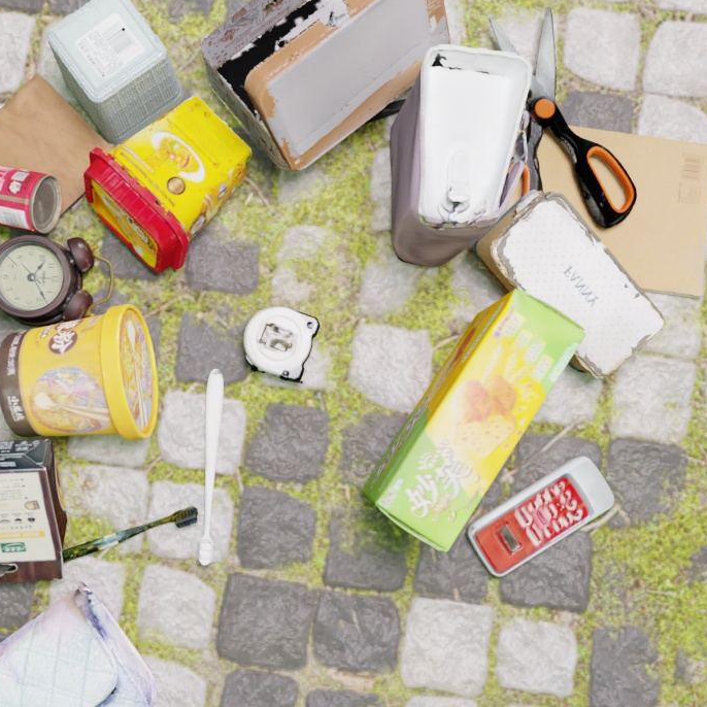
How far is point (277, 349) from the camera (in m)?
0.86
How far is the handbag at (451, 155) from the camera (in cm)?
80.4
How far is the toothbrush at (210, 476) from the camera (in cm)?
87.1
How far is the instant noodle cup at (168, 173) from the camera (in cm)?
84.9
